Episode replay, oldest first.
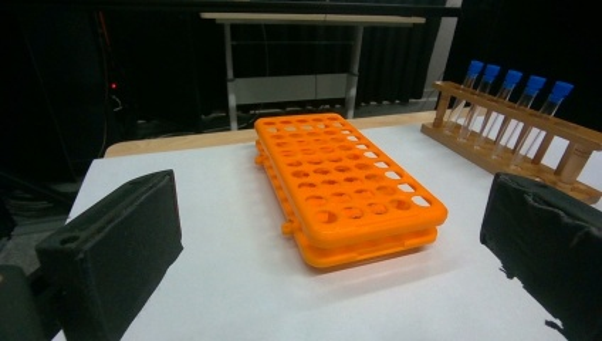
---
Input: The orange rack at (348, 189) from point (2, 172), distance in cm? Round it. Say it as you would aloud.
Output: one hundred thirty-five centimetres
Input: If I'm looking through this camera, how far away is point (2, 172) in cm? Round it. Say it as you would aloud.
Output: one hundred seven centimetres
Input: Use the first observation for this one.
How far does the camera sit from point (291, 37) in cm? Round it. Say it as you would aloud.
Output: two hundred four centimetres
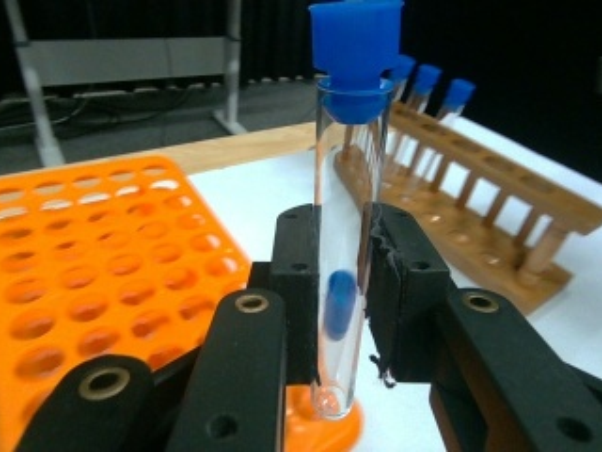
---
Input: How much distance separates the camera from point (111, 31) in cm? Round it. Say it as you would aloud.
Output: one hundred seventy-seven centimetres
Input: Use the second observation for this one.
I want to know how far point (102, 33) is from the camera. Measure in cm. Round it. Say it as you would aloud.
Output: one hundred seventy-four centimetres
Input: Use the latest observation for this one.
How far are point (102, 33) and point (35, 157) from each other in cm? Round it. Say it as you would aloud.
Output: sixty-three centimetres
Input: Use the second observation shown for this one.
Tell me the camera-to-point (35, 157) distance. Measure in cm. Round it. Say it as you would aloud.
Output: one hundred fifty-two centimetres
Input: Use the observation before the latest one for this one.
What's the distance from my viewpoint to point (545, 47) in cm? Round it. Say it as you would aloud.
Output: one hundred thirteen centimetres
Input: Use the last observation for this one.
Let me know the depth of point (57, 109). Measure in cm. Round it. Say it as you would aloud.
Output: one hundred eighty-one centimetres
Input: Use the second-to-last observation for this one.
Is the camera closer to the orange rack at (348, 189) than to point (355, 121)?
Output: yes
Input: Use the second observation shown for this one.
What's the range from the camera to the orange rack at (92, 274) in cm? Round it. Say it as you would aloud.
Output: twenty-one centimetres
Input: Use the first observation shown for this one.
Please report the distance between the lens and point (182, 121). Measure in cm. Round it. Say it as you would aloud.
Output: one hundred seventy-five centimetres
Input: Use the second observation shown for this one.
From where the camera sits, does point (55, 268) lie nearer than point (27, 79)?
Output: yes
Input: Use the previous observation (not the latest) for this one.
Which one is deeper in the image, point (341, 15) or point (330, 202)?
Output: point (341, 15)
